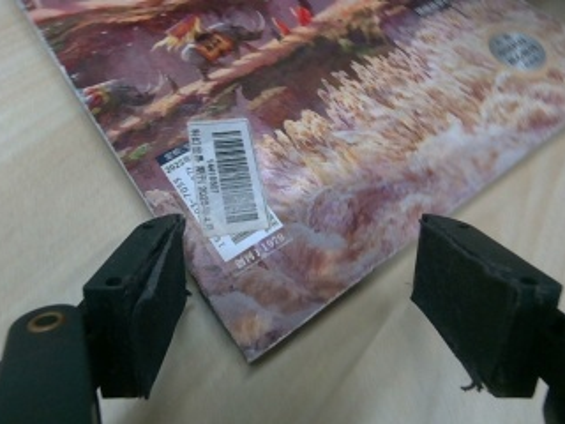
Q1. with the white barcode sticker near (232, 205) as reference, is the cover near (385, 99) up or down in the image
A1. up

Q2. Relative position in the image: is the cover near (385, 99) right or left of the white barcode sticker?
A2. right

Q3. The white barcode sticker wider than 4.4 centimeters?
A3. no

